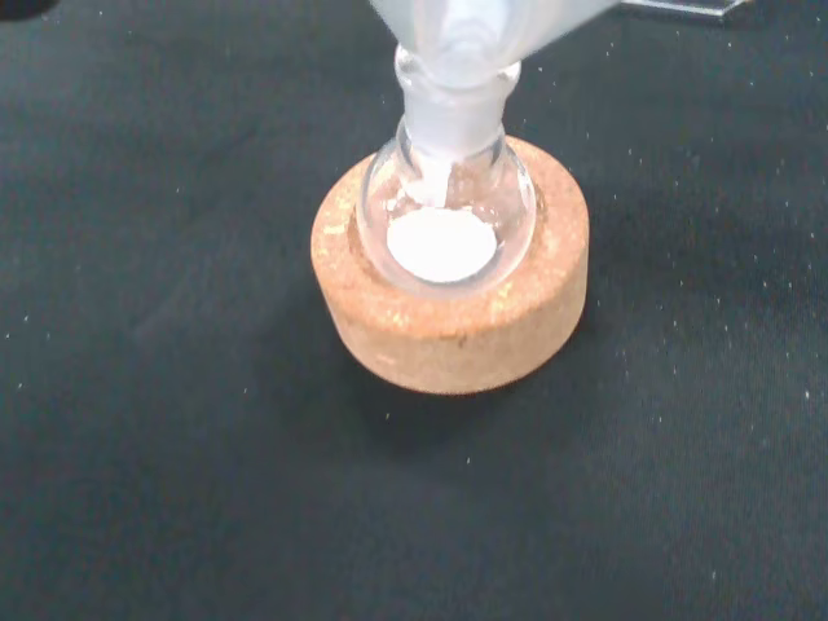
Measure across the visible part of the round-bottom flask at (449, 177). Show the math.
True size ≈ 4.5 cm
Opposite edges: (370, 166), (533, 190)
Apparent size = √((533 - 370)² + (190 - 166)²) = 165 px
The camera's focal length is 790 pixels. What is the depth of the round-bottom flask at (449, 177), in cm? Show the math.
Depth = focal length × true size / apparent size = 790 × 4.5 / 165 = 21.5 cm
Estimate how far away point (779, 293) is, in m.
0.230
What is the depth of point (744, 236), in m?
0.245
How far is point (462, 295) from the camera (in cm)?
20.8
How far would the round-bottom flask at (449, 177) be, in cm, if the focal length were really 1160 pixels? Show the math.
Depth = focal length × true size / apparent size = 1160 × 4.5 / 165 = 31.6 cm
